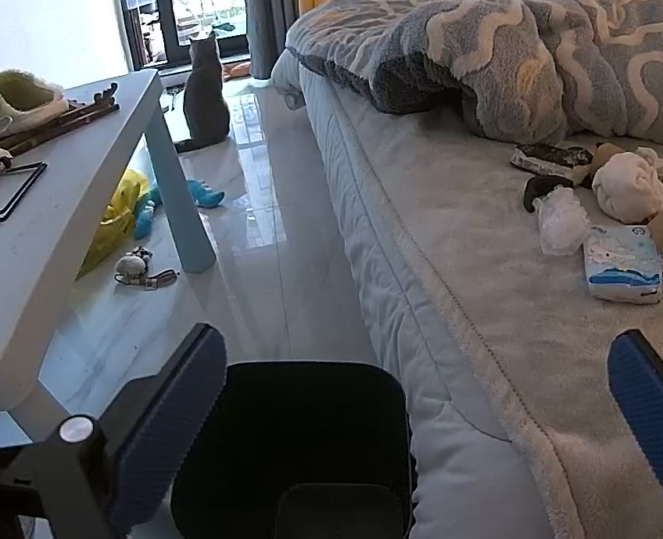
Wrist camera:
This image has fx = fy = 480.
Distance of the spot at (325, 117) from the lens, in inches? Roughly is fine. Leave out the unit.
34
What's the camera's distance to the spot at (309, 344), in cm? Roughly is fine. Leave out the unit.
89
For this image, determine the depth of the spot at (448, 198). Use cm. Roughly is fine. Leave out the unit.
42
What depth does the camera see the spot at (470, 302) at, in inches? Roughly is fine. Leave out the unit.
13
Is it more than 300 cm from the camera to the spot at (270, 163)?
No.
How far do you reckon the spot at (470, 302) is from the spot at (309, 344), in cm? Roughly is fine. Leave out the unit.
59
